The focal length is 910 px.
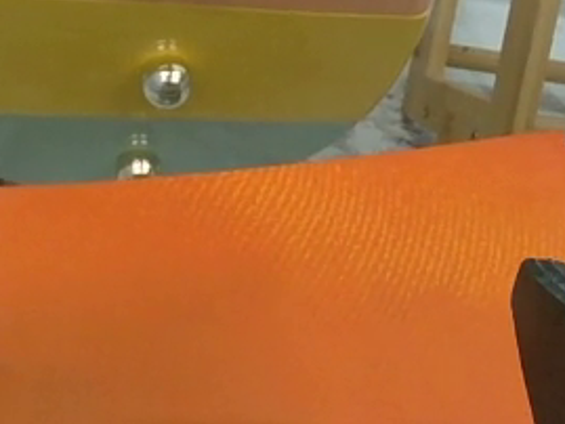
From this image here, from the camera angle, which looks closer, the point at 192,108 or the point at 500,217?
the point at 500,217

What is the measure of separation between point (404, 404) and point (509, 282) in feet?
0.15

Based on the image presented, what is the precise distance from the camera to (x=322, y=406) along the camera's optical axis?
0.20m

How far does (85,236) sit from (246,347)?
4.3cm

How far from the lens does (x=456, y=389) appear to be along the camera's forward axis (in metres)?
0.21

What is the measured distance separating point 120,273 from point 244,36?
20.2 cm

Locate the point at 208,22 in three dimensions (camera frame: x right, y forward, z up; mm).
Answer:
(-30, 367, 78)

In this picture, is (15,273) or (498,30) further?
(498,30)

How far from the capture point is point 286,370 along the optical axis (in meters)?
0.20

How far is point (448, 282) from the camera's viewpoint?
0.23 metres

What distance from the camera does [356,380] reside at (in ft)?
0.67

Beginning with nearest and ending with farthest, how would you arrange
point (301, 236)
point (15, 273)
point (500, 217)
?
1. point (15, 273)
2. point (301, 236)
3. point (500, 217)

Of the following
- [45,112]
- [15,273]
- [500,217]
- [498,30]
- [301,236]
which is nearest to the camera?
[15,273]

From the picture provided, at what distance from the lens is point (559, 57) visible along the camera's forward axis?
65.2 cm

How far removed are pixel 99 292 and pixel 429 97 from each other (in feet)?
1.26

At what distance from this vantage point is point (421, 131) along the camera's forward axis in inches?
23.00

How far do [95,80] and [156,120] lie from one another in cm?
4.5

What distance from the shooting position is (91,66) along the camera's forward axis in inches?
14.91

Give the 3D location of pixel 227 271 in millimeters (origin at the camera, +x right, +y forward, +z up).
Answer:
(-12, 206, -13)

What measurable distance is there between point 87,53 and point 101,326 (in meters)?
0.21

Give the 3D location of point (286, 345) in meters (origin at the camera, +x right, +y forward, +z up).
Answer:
(0.001, 0.203, -0.029)

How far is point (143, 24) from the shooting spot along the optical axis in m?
0.36

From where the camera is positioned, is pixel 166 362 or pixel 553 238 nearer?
pixel 166 362
